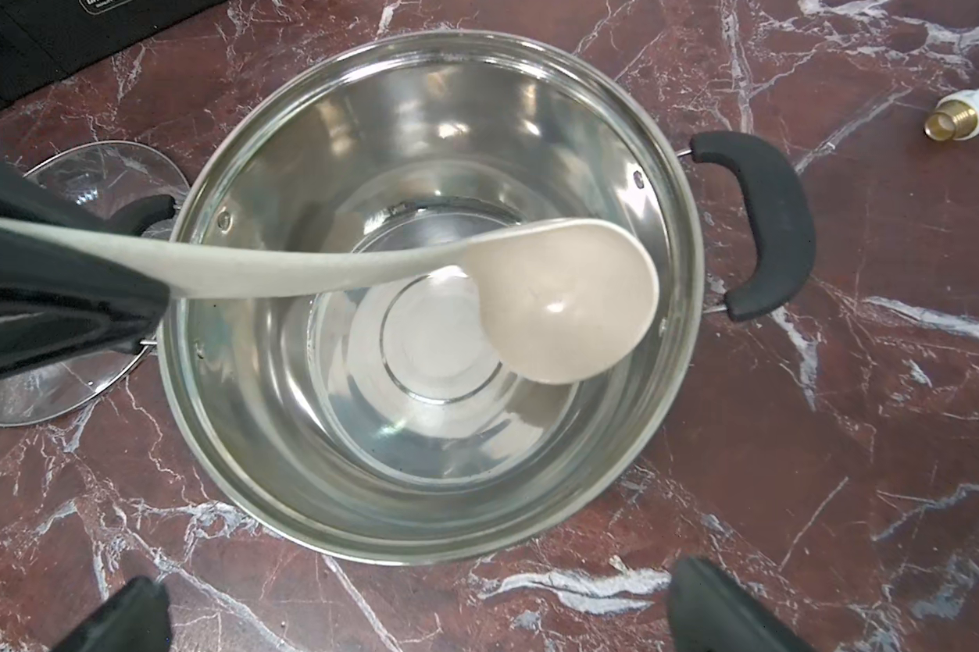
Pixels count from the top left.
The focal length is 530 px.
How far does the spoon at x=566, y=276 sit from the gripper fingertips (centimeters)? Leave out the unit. 18.0
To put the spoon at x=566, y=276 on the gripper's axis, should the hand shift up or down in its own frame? down
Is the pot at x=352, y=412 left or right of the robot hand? left
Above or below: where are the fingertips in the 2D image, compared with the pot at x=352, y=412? below
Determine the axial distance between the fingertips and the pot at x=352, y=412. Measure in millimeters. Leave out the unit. 212
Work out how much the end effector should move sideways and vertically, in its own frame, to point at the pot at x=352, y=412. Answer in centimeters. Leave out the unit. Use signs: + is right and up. (-4.3, -13.6)
